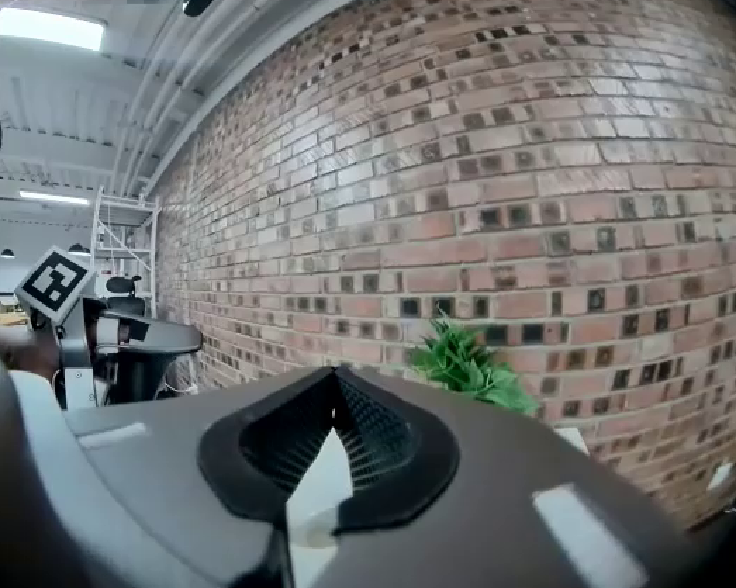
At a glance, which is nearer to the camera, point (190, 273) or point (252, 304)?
point (252, 304)

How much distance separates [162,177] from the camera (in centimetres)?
140.7

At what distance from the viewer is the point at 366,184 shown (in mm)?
516

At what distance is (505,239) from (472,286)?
0.12m

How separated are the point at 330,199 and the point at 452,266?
1.242 ft

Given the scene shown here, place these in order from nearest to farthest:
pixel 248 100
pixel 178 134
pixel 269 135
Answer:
pixel 269 135 → pixel 248 100 → pixel 178 134

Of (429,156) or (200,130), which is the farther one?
(200,130)

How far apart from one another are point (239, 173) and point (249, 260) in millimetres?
425

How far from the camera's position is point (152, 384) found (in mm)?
141

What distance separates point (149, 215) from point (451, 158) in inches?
105.97

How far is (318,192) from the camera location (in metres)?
0.58

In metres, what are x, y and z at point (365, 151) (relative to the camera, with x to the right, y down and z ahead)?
(0.002, -0.387, 0.506)

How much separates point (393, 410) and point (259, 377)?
87.6 cm

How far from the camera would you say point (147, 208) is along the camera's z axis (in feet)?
4.18

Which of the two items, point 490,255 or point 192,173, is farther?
point 192,173

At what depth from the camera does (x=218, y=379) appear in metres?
0.94

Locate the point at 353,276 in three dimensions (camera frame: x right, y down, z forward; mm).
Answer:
(-36, -46, 556)

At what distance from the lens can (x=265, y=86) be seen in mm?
662

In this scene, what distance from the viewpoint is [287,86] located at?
602 millimetres

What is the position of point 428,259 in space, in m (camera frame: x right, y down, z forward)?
(0.137, -0.076, 0.474)

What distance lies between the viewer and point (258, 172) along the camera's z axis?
69.5 cm

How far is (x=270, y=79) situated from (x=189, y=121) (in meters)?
1.28

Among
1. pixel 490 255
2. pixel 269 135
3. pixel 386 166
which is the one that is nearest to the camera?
pixel 490 255
